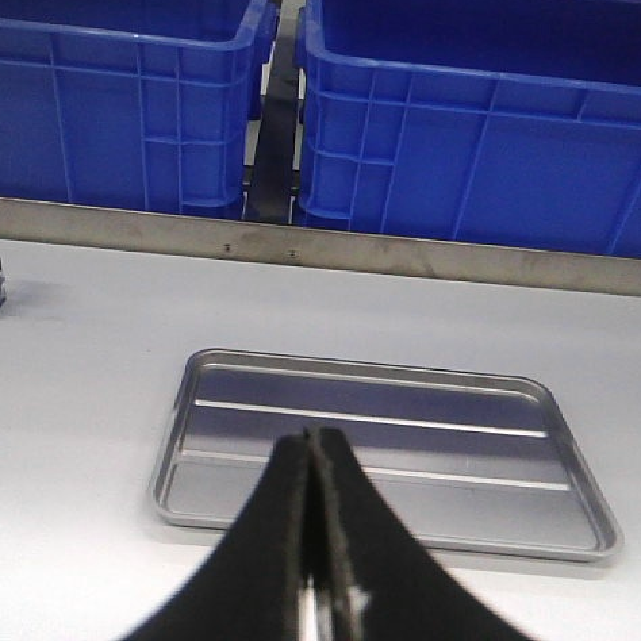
To center on the silver-grey metal tray at x=472, y=455, the arm must translate right.
Only counting the approach direction, the silver-grey metal tray at x=472, y=455 is forward of the fingertip plane by 236 mm.
